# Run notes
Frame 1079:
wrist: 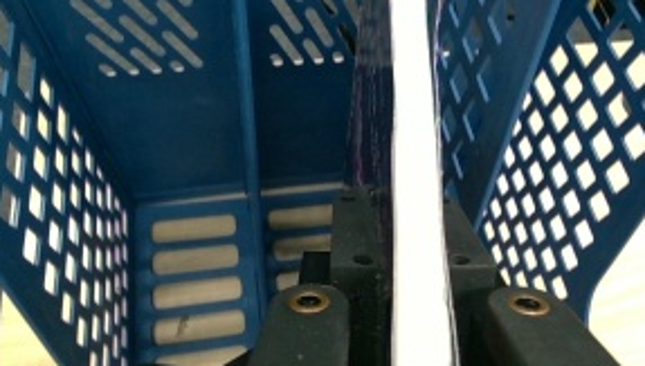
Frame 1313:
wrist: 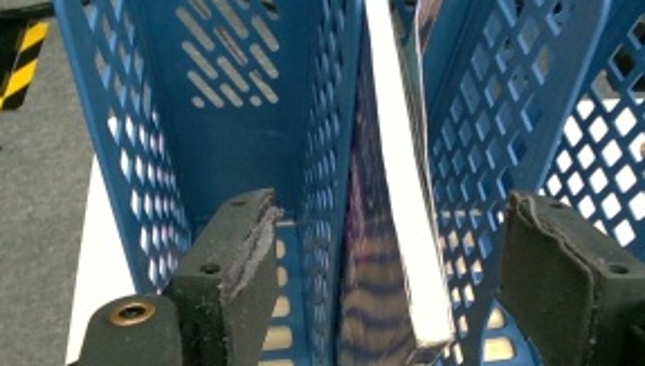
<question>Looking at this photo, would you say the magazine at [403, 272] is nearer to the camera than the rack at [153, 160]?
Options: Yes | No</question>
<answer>Yes</answer>
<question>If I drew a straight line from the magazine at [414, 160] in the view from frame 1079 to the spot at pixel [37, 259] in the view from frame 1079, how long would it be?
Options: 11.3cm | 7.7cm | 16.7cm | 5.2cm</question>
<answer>16.7cm</answer>
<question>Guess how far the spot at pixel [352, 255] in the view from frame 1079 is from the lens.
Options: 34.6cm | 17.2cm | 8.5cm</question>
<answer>8.5cm</answer>
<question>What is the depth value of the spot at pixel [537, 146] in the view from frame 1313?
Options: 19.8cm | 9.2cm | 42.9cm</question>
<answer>19.8cm</answer>
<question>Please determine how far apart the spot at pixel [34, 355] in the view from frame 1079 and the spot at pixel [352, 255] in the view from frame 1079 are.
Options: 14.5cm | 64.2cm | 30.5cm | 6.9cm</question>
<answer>30.5cm</answer>
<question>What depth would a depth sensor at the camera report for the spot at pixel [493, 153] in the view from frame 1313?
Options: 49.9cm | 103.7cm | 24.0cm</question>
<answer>24.0cm</answer>
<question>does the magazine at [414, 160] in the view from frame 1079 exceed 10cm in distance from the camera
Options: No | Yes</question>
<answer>No</answer>
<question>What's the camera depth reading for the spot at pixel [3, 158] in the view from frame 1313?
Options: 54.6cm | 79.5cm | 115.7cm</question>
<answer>115.7cm</answer>
